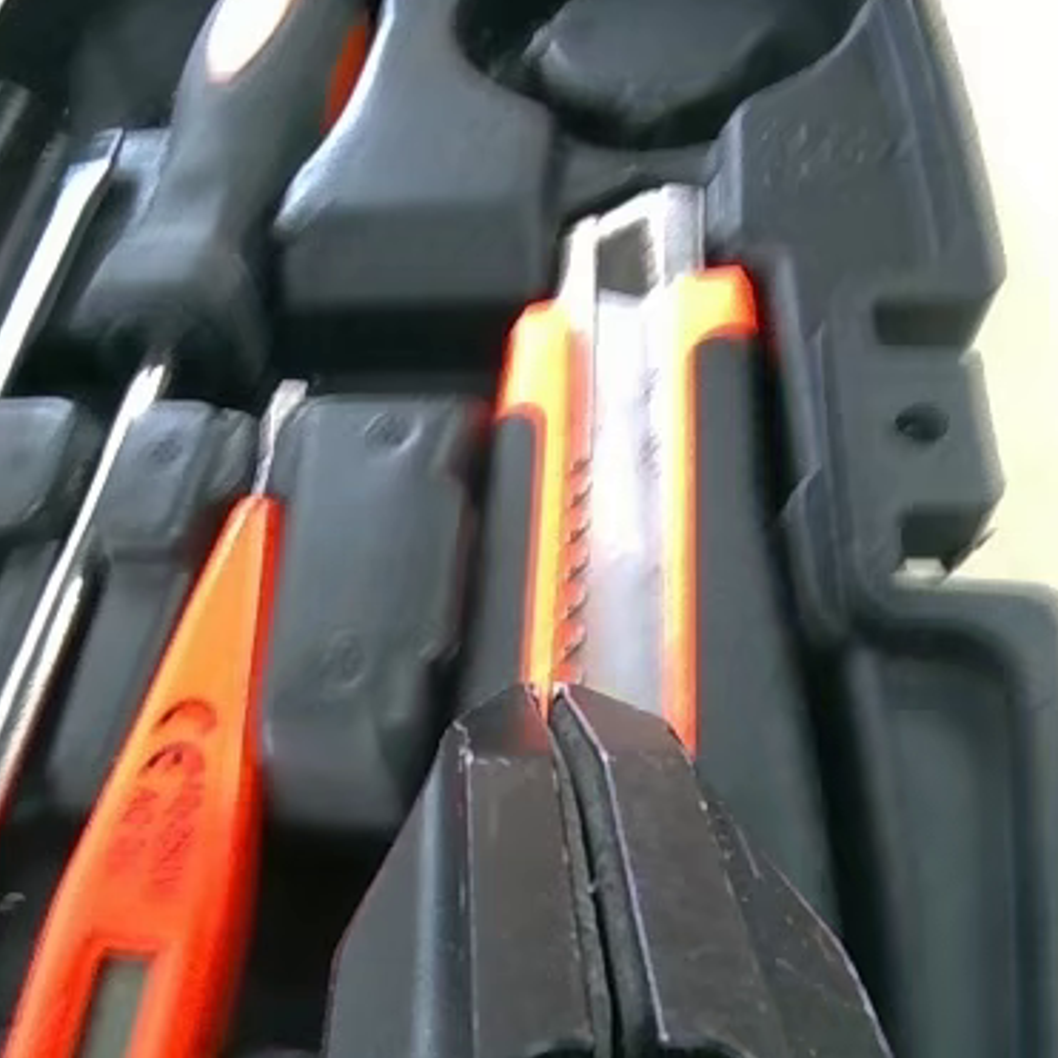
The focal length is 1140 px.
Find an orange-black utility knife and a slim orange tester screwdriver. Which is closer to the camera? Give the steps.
Orange-black utility knife: pixel (611, 466), depth ≈ 12.4 cm
Slim orange tester screwdriver: pixel (129, 953), depth ≈ 10.0 cm
Depths: 10.0 < 12.4
Closer to the camera: slim orange tester screwdriver
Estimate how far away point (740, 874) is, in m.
0.072
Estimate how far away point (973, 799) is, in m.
0.094
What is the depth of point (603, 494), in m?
0.123
